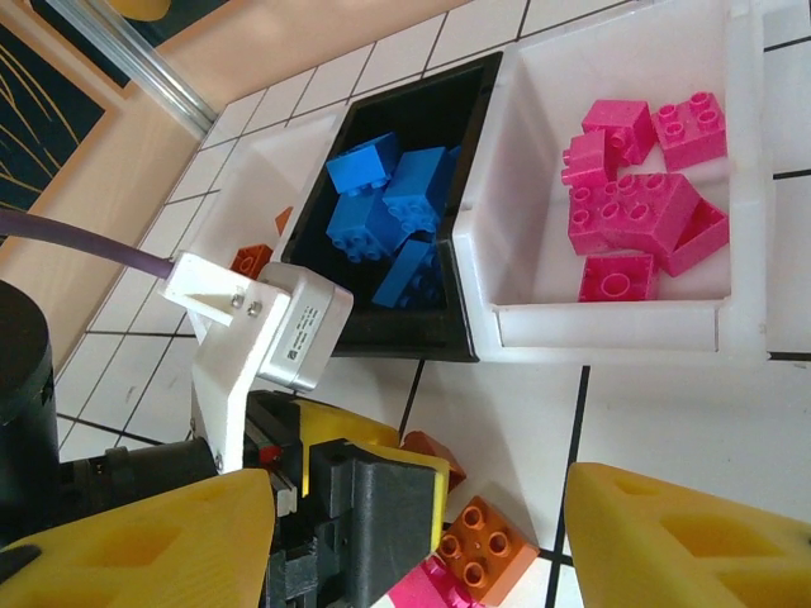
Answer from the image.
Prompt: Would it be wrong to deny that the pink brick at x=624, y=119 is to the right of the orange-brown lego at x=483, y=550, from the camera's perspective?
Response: Yes.

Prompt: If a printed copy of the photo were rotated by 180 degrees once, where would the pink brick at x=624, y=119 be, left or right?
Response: Left.

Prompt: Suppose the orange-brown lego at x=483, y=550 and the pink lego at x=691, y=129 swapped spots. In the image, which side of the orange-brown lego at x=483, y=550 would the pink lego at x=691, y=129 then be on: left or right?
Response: Left.

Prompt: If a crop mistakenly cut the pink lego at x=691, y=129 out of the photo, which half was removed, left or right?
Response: Right.

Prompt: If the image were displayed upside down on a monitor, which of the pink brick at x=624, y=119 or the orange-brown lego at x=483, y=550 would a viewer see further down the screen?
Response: The pink brick.

